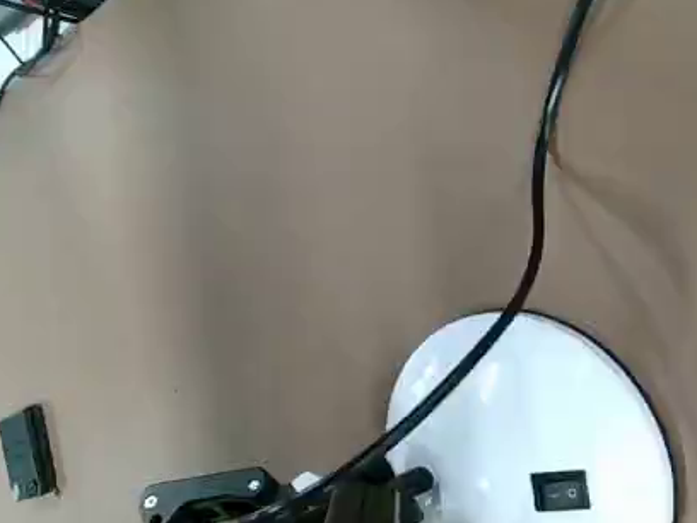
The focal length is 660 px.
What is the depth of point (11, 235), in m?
0.648
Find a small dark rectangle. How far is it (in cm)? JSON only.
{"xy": [559, 489], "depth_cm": 27.0}
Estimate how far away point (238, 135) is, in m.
0.411
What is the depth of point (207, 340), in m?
0.447
